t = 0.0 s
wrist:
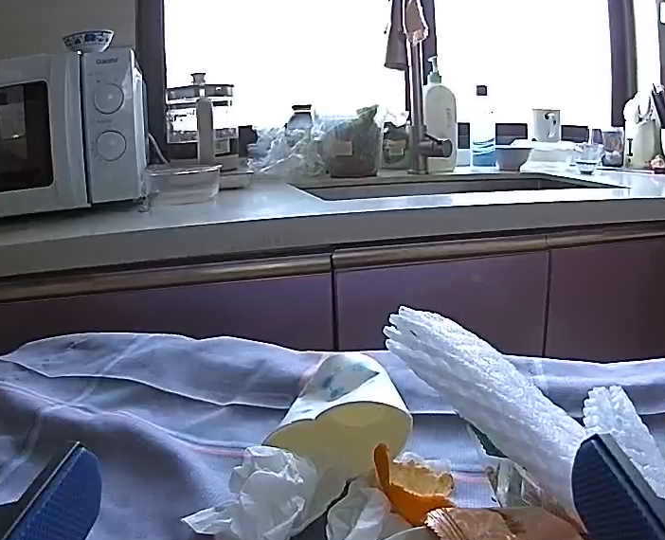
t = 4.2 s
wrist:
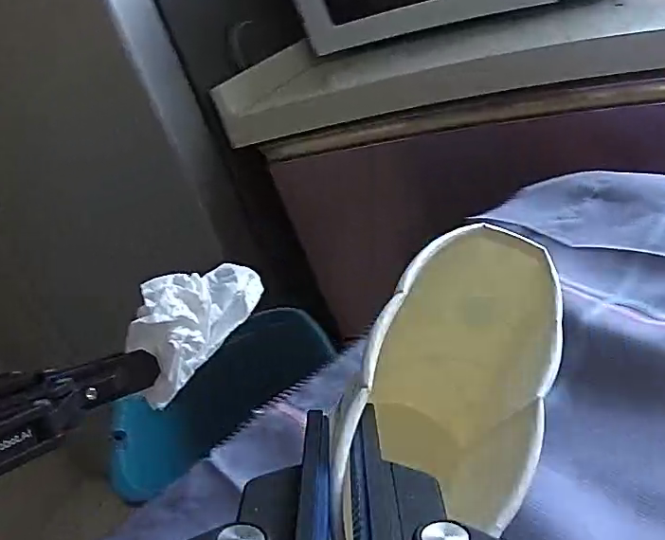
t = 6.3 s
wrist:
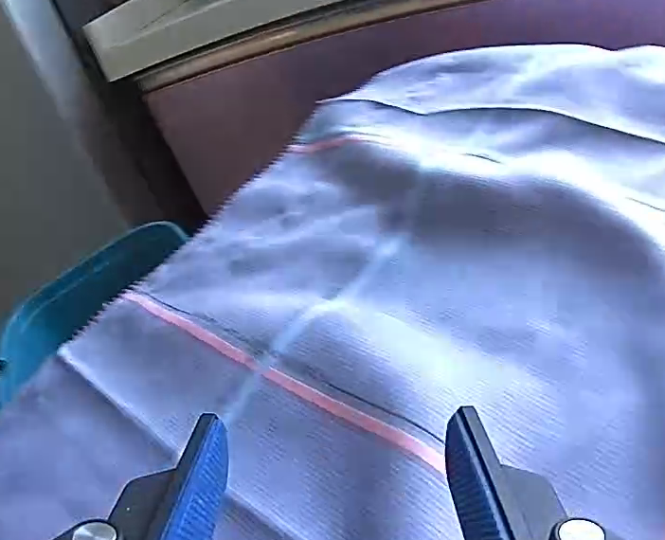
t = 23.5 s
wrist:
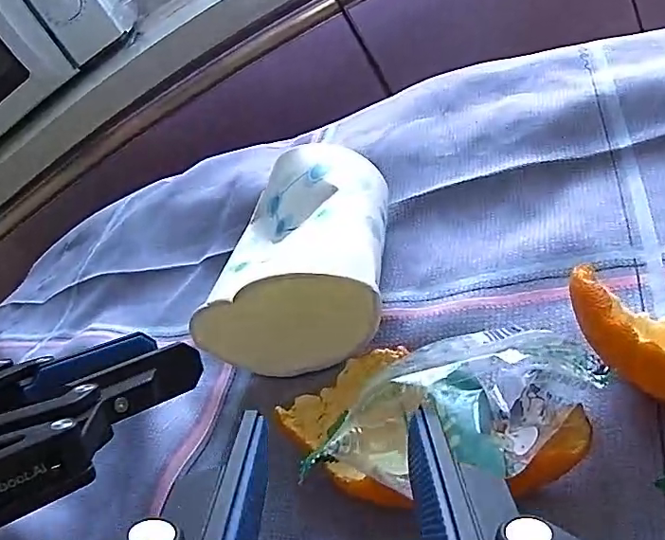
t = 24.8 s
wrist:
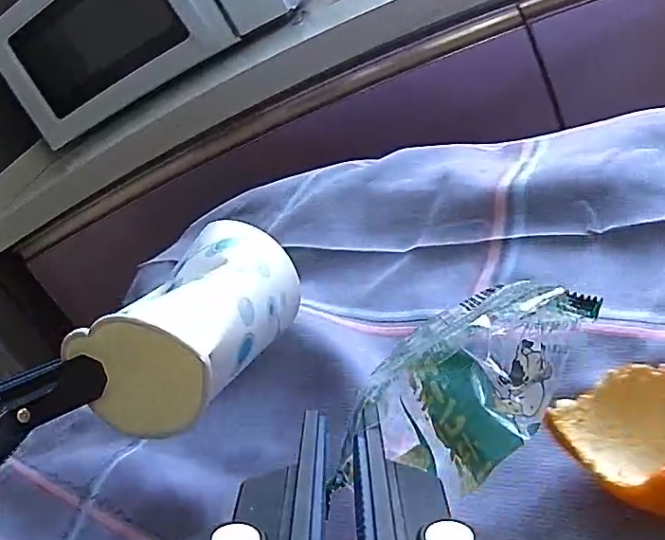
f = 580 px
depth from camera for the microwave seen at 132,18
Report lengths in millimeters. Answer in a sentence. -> Its depth is about 753 millimeters.
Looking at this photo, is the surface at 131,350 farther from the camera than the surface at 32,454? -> no
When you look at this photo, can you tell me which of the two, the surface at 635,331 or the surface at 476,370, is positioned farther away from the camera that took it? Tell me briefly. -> Probably the surface at 635,331.
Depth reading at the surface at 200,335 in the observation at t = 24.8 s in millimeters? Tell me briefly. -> Around 188 millimeters.
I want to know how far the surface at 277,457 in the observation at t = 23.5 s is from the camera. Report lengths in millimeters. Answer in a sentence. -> Its depth is about 196 millimeters.
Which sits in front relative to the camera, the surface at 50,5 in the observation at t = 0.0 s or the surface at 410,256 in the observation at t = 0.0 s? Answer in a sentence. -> The closer one is the surface at 410,256 in the observation at t = 0.0 s.
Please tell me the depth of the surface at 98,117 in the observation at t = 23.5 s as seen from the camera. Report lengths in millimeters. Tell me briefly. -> Close to 586 millimeters.
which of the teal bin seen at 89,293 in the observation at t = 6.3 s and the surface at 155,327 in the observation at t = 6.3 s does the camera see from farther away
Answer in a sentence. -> The teal bin seen at 89,293 in the observation at t = 6.3 s lies farther out.
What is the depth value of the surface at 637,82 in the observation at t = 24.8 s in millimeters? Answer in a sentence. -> The camera is 572 millimeters from the surface at 637,82 in the observation at t = 24.8 s.
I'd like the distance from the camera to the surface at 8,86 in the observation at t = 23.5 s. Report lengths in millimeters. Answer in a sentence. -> It's roughly 720 millimeters from the lens.
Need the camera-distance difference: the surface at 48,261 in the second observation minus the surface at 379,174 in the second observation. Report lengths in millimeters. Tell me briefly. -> About 255 millimeters.
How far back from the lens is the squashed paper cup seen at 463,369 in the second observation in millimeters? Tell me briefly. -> About 148 millimeters from the camera.
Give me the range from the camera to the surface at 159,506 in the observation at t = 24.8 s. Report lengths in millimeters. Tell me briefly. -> Close to 245 millimeters.
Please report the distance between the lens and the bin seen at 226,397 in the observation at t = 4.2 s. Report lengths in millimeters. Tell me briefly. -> 555 millimeters from the camera.
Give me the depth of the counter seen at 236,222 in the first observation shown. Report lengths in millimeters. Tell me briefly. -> Around 724 millimeters.
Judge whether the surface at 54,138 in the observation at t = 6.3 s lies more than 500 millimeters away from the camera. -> yes
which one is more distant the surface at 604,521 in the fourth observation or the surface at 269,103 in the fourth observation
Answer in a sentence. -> The surface at 269,103 in the fourth observation is the farther one.
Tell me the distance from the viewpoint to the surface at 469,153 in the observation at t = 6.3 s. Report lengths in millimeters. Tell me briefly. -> About 286 millimeters from the camera.
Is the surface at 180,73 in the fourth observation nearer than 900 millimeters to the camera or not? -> yes
